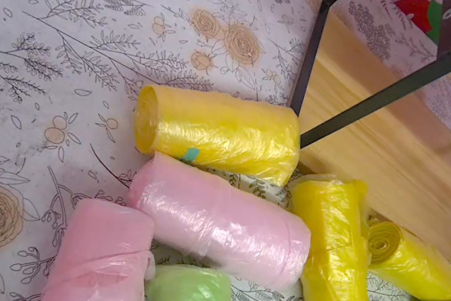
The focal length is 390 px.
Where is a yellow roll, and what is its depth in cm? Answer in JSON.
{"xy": [218, 130], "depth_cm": 28.5}
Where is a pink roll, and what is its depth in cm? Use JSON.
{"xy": [221, 224], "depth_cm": 26.7}
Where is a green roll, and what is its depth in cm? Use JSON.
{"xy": [187, 291], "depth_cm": 24.5}
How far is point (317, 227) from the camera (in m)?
0.32
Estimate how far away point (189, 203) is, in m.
0.26
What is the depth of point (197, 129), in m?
0.28
